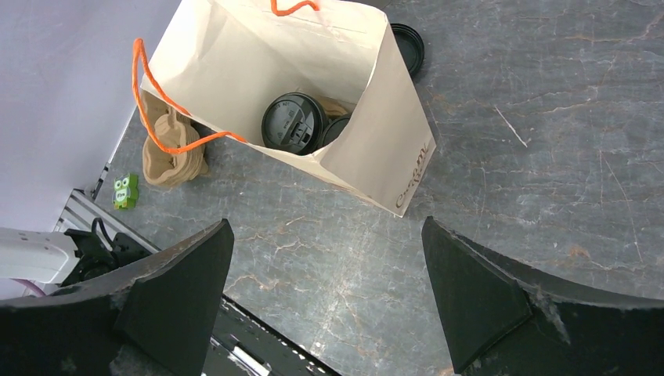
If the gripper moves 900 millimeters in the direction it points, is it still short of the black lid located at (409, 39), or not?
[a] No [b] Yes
a
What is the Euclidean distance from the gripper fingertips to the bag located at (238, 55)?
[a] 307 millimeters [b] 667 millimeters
a
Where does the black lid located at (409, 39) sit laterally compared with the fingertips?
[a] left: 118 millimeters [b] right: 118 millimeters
b
